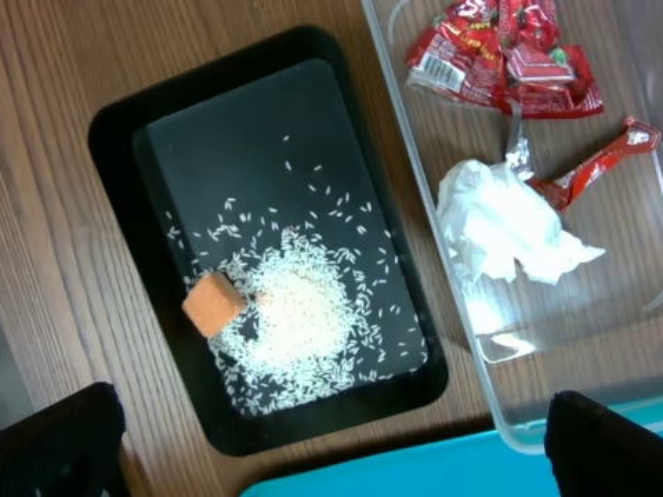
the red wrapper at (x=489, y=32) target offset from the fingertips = Right: 0.101 m, up: 0.072 m, forward: 0.256 m
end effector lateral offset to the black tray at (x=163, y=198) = Left: 0.133 m
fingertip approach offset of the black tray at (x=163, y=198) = 0.257 m
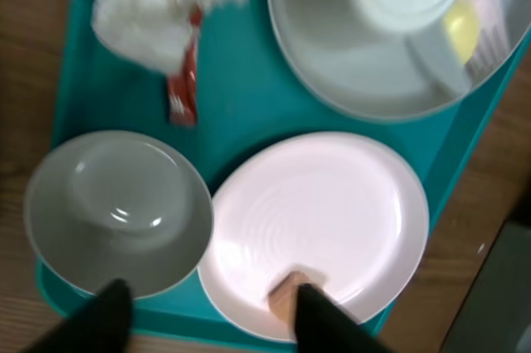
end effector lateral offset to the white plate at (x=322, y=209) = Right: 0.089 m
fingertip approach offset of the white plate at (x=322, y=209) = 0.173 m
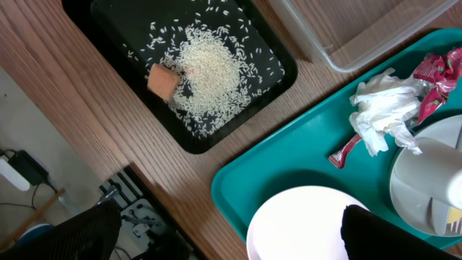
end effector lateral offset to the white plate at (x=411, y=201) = Right: 0.276 m
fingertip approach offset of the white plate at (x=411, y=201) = 0.201 m
